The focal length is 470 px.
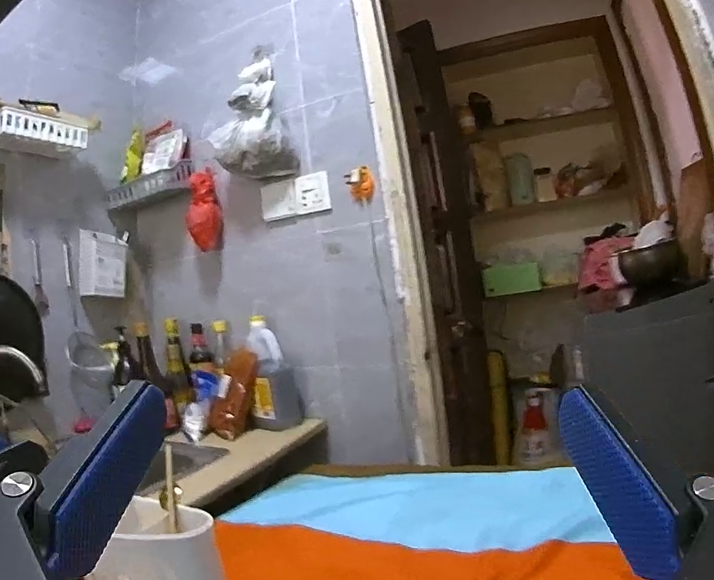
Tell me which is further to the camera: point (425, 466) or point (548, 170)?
point (548, 170)

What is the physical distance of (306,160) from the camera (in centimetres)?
103.9

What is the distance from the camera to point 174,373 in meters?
1.077

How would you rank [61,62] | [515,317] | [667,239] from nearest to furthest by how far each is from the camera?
[61,62]
[667,239]
[515,317]

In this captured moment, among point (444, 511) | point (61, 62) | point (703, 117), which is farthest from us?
point (61, 62)

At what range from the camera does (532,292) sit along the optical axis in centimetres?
203.8

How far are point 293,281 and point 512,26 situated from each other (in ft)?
5.778

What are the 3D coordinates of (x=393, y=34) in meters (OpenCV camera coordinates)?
(0.092, -0.631, 1.050)

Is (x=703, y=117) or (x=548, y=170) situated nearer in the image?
(x=703, y=117)

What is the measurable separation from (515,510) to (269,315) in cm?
74.9

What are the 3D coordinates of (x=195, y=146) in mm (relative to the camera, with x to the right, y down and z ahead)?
(-432, -375, 1164)

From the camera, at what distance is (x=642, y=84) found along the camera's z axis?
63.92 inches

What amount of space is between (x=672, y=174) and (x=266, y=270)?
1.610 meters

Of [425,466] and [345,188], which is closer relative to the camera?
[425,466]

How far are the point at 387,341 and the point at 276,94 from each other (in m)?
0.634

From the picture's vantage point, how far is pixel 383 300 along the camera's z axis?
3.267 ft

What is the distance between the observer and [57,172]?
3.316 feet

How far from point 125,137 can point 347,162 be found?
2.383 feet

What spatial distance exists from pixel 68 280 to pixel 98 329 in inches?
6.02

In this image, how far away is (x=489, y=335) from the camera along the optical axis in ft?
6.878

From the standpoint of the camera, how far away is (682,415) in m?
1.055

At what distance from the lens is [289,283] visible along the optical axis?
42.27 inches

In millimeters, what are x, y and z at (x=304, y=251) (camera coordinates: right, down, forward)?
(-118, -86, 1055)
